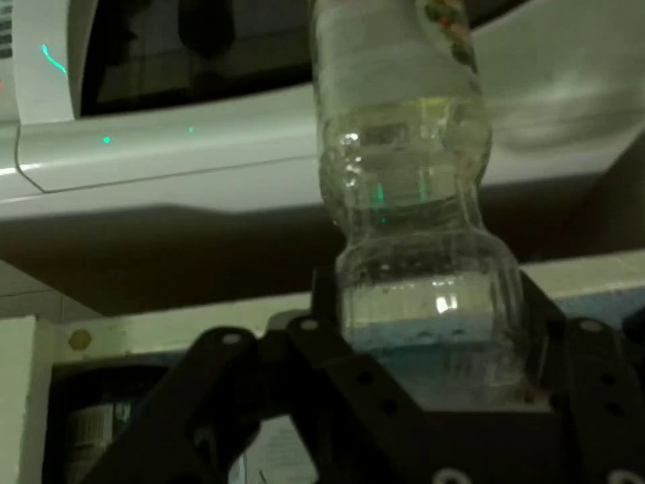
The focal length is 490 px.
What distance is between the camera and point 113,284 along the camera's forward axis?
1.432ft

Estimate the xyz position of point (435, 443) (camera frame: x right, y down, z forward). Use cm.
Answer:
(1.7, 3.1, 7.5)

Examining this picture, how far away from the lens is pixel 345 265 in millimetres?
145

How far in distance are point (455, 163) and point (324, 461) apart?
0.093 meters

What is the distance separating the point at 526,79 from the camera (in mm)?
276

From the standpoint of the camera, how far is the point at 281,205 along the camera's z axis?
0.343 meters

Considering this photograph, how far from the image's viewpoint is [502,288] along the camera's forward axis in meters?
0.134

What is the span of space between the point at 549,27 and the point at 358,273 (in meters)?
0.234

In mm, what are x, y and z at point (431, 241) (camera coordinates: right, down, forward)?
(31, 0, 139)

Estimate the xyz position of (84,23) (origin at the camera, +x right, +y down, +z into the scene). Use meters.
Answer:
(-0.144, -0.132, 0.300)

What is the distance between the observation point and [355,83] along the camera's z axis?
153mm

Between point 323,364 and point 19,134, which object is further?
point 19,134

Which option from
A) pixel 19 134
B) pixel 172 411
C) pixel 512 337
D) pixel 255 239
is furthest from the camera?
pixel 255 239

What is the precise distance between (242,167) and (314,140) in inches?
1.86

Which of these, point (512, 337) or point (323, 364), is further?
point (512, 337)

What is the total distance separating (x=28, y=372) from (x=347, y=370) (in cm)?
19.2

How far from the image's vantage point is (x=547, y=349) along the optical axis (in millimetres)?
130

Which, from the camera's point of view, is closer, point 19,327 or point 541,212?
point 19,327

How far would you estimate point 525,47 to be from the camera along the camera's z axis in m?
0.283

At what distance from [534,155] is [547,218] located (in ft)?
0.370

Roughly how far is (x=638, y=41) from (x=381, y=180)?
22.7 cm

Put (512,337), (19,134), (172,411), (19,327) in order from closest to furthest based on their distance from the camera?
(172,411), (512,337), (19,327), (19,134)

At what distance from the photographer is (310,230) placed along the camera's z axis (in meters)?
0.382
